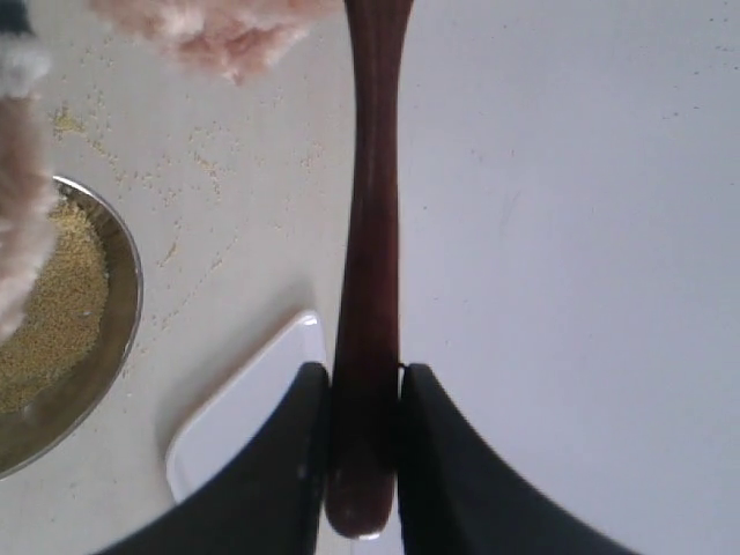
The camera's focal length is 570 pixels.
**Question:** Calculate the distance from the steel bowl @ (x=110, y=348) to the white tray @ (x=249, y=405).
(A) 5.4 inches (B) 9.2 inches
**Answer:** (B)

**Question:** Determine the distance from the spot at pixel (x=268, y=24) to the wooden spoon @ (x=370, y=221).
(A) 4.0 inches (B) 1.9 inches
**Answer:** (A)

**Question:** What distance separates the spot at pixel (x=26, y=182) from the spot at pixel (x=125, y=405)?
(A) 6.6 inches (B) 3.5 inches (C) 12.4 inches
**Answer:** (C)

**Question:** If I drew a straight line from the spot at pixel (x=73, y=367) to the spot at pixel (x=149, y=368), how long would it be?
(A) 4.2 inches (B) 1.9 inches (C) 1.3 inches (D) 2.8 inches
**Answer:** (A)

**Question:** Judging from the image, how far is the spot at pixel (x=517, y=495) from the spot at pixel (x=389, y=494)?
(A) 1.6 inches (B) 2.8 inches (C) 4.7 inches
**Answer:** (A)

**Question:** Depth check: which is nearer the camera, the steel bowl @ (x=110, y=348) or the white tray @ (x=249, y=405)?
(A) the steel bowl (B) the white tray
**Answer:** (A)

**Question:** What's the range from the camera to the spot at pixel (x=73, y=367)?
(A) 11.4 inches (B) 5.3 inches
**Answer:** (A)

